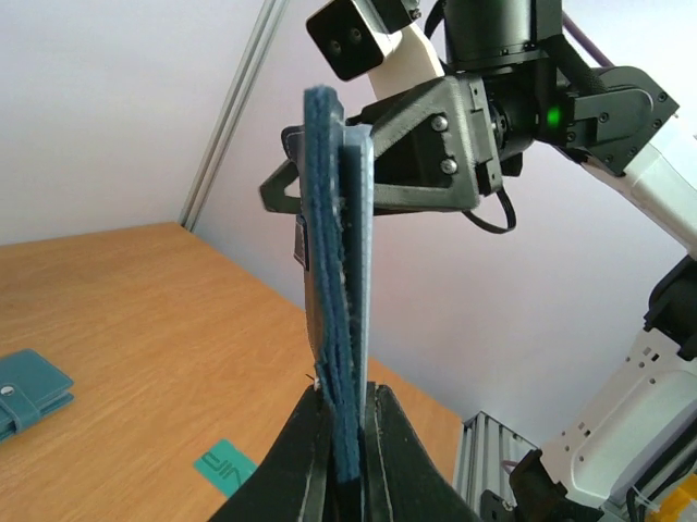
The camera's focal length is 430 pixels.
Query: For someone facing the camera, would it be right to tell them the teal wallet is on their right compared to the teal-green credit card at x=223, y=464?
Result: yes
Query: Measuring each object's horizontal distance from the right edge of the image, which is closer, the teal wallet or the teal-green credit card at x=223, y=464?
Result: the teal-green credit card
